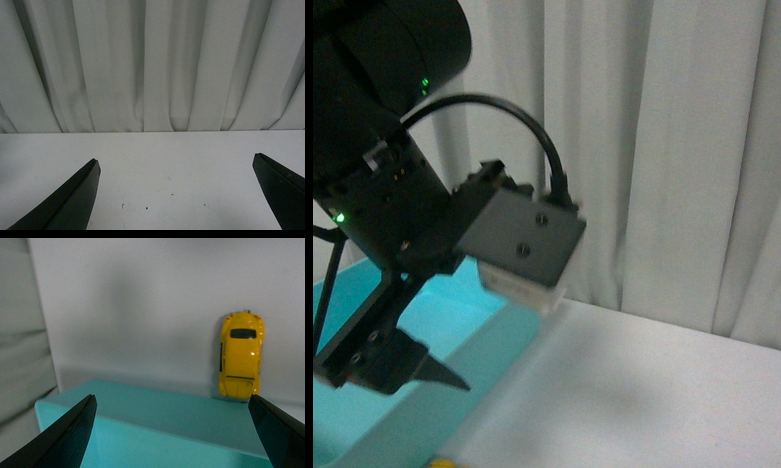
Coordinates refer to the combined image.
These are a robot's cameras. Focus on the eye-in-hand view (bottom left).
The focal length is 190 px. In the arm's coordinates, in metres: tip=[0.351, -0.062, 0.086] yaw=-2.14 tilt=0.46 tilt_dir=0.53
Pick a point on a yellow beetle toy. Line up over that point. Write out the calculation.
Yellow beetle toy: at (240, 355)
Going straight down, the gripper lands at: (209, 336)
Offset right in the picture ≈ 0.039 m
Offset up in the picture ≈ -0.008 m
Picture right, in the arm's axes = (cos(yaw), sin(yaw)) = (cos(-2.14), sin(-2.14)) = (-0.539, -0.842)
Picture up, in the arm's axes = (-sin(yaw), cos(yaw)) = (0.842, -0.539)
Move = offset right × picture right + offset up × picture up = 0.039 × (-0.539, -0.842) + (-0.008) × (0.842, -0.539) = (-0.028, -0.029) m
Target = tip + move = (0.351, -0.062) + (-0.028, -0.029) = (0.323, -0.091) m
Distance to move = √((-0.028)² + (-0.029)²) = 0.040 m
Lined up to begin with (within 0.02 m)? 0.040 ≥ 0.02, so no
